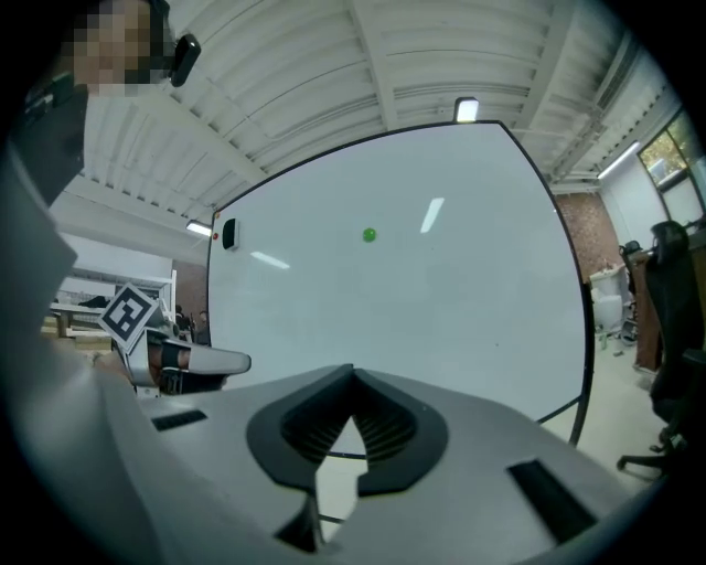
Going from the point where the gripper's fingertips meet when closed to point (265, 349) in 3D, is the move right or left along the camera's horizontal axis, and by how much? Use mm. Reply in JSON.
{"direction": "left", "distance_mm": 241}

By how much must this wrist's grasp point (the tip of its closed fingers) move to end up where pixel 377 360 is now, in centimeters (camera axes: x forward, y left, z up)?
(23.7, -6.4, -12.3)

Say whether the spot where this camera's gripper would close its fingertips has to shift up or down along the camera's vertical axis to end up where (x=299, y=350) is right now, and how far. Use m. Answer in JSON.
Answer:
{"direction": "down", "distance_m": 0.125}

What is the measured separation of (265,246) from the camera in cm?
47.3

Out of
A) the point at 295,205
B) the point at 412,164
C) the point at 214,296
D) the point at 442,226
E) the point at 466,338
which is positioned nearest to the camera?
the point at 466,338

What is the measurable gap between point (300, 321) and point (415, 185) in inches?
17.73

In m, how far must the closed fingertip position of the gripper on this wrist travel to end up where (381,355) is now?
0.27

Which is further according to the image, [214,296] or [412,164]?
[214,296]

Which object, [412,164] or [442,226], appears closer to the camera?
[442,226]

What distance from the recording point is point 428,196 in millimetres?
363

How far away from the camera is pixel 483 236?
0.32 metres

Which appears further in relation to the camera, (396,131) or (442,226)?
(396,131)

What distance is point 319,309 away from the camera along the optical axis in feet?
1.30

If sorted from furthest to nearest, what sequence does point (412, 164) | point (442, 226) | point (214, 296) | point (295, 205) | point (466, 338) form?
1. point (214, 296)
2. point (295, 205)
3. point (412, 164)
4. point (442, 226)
5. point (466, 338)

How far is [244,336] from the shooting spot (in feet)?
1.49

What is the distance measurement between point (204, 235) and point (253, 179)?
1.40 metres

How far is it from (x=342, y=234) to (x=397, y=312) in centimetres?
22.8

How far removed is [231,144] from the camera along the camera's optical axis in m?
1.18

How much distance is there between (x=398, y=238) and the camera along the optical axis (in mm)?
368

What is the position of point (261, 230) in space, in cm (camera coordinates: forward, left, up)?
(48.9, 29.0, 16.2)

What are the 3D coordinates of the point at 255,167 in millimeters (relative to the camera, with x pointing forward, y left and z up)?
(1538, 1104, 1295)

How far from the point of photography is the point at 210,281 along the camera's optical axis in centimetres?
54.5

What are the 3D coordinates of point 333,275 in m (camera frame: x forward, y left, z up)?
(0.397, 0.044, 0.012)

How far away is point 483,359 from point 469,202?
1.185ft

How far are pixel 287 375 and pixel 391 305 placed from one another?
0.33 meters

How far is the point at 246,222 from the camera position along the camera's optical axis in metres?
0.52

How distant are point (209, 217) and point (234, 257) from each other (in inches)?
104.34
